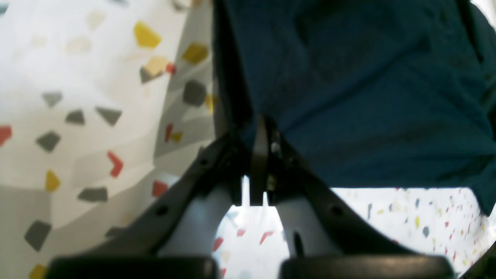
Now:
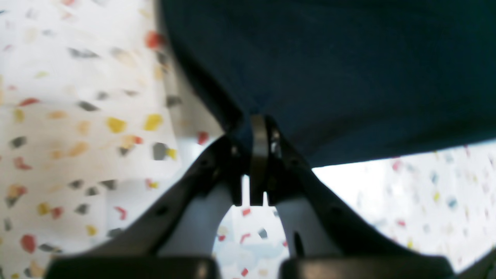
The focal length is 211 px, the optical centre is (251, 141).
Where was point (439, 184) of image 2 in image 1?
[418, 203]
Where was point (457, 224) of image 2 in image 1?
[426, 244]
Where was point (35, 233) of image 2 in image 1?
out of view
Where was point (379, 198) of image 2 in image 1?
[381, 207]
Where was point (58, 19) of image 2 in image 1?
out of view
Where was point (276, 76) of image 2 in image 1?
[328, 54]
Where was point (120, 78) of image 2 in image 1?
out of view
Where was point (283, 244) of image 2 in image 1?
hidden
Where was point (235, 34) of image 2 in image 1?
out of view
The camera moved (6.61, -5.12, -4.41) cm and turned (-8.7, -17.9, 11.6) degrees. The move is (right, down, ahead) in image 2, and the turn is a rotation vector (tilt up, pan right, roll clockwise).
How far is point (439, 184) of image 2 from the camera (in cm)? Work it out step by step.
Same point in image 1: (418, 203)
Lens distortion: small
With the camera's turn undone = (418, 203) rotated by (8.7, 17.9, -11.6) degrees = (570, 132)
Parallax in x = 570 - 439 = 131 px
Pixels from centre = 570 - 251 = 319 px
Depth = (focal length × move right - pixels from centre × move ahead) / parallax = (211 × 6.61 - 319 × (-4.41)) / 131 = (1394.71 - (-1406.79)) / 131 = 2801.5 / 131 = 21.4 cm
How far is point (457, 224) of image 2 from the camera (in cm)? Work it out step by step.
Same point in image 1: (426, 244)
Lens distortion: small
With the camera's turn undone = (426, 244) rotated by (8.7, 17.9, -11.6) degrees = (588, 184)
Parallax in x = 588 - 457 = 131 px
Pixels from centre = 588 - 251 = 337 px
Depth = (focal length × move right - pixels from centre × move ahead) / parallax = (211 × 6.61 - 337 × (-4.41)) / 131 = (1394.71 - (-1486.17)) / 131 = 2880.88 / 131 = 22.0 cm
